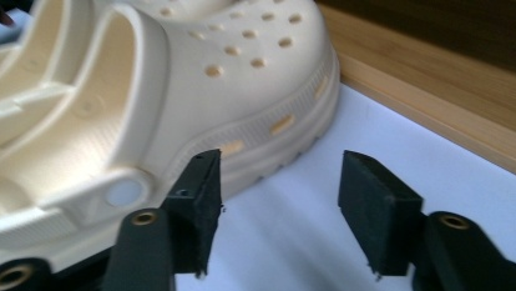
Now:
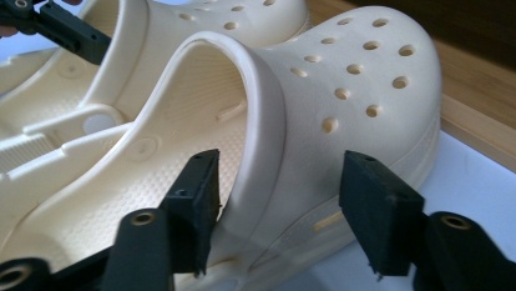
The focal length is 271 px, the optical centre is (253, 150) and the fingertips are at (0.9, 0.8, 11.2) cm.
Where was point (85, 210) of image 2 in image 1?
[42, 158]
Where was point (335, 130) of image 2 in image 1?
[220, 76]
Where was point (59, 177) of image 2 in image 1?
[16, 127]
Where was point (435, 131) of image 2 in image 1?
[328, 83]
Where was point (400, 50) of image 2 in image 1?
[289, 19]
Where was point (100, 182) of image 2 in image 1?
[53, 134]
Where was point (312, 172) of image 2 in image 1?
[196, 105]
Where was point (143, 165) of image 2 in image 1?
[90, 122]
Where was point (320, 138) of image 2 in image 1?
[204, 80]
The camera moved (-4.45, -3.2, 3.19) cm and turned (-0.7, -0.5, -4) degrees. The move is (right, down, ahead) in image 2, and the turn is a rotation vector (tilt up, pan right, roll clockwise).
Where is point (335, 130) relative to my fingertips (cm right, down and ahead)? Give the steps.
In image 1: (220, 76)
Lens distortion: small
With the camera's turn undone = (220, 76) rotated by (0.7, 0.5, 4) degrees = (228, 70)
Disparity in x = 228 − 335 = -107 px
Pixels from centre = 228 − 253 = -25 px
Depth = (focal length × move right − pixels from centre × move ahead) / disparity = (271 × (-4.45) − (-25) × 3.19) / (-107) = (-1205.95 − (-79.75)) / (-107) = -1126.2 / (-107) = 10.5 cm
Right of the camera = (x − centre x) × depth / focal length = (335 − 253) × 10.5 / 271 = 3.2 cm
Down from the camera = (y − centre y) × depth / focal length = (130 − 150) × 10.5 / 271 = -0.8 cm
From the fingertips = (right, down, depth) − fingertips = (3.2, -0.8, 10.5) − (0.9, 0.8, 11.2) = (2.3, -1.6, -0.7) cm
Is that point where the fingertips would close? maybe
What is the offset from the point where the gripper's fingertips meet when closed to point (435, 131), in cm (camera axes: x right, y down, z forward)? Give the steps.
In image 1: (328, 83)
Lens distortion: small
With the camera's turn undone = (328, 83) rotated by (0.7, 0.5, 4) degrees = (335, 85)
Disparity in x = 335 − 435 = -100 px
Pixels from centre = 335 − 253 = 82 px
Depth = (focal length × move right − pixels from centre × move ahead) / disparity = (271 × (-4.45) − 82 × 3.19) / (-100) = (-1205.95 − 261.58) / (-100) = -1467.53 / (-100) = 14.7 cm
Right of the camera = (x − centre x) × depth / focal length = (435 − 253) × 14.7 / 271 = 9.9 cm
Down from the camera = (y − centre y) × depth / focal length = (131 − 150) × 14.7 / 271 = -1.0 cm
From the fingertips = (right, down, depth) − fingertips = (9.9, -1.0, 14.7) − (0.9, 0.8, 11.2) = (9.0, -1.8, 3.5) cm
Is that point where the fingertips would close? no
